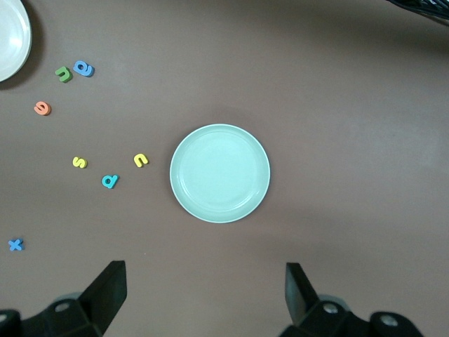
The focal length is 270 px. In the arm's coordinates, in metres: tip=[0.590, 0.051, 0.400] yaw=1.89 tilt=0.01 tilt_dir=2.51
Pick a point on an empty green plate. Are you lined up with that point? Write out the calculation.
Empty green plate: pixel (219, 173)
Where the gripper would land: (217, 177)
Offset right in the image ≈ 0.004 m
Offset up in the image ≈ 0.009 m
Image right, in the arm's axes = (cos(yaw), sin(yaw)) = (cos(1.89), sin(1.89)) = (-0.314, 0.949)
Image up, in the arm's axes = (-sin(yaw), cos(yaw)) = (-0.949, -0.314)
Move = offset right × image right + offset up × image up = 0.004 × (-0.314, 0.949) + 0.009 × (-0.949, -0.314) = (-0.010, 0.001) m
New position = tip + move = (0.590, 0.051) + (-0.010, 0.001) = (0.580, 0.052) m
Distance to move = √((-0.010)² + 0.001²) = 0.010 m
Lined up (within 0.02 m)? 0.010 < 0.02, so yes
